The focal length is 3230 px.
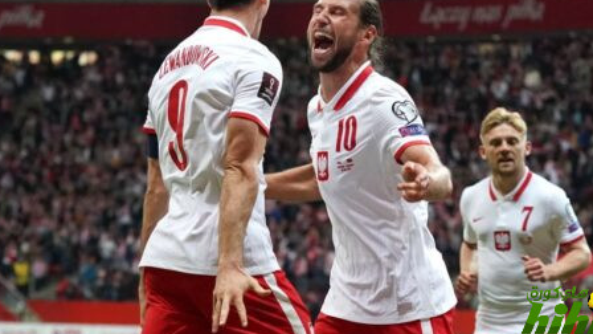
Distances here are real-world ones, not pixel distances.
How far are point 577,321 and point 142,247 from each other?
22.7ft

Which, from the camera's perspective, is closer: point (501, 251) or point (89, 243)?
point (501, 251)

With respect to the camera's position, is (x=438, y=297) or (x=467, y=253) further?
(x=467, y=253)

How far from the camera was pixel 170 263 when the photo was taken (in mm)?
13916

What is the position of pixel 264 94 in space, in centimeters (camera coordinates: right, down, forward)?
(-14, -30, 1355)

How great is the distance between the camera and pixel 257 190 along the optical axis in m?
13.4

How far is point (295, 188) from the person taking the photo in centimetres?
1672

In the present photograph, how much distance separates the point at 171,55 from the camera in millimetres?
14148

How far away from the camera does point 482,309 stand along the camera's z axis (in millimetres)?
20954

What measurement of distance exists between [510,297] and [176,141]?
7081 millimetres

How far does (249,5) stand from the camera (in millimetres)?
14092

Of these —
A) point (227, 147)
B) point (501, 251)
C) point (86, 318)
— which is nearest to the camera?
point (227, 147)

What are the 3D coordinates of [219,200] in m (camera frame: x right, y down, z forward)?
(-0.33, 0.14, 13.85)

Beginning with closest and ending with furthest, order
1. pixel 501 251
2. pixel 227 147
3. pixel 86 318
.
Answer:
1. pixel 227 147
2. pixel 501 251
3. pixel 86 318

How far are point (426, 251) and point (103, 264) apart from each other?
56.0 meters

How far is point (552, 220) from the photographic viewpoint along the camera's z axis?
2087 cm

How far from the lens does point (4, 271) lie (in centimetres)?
7327

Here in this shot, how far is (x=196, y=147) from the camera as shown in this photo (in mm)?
13844

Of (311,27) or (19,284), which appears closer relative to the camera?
(311,27)

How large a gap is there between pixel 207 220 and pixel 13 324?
53.4 meters

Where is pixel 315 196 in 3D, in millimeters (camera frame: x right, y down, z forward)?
(99, 154, 16735)

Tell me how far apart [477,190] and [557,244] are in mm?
848

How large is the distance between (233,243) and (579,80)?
67216mm
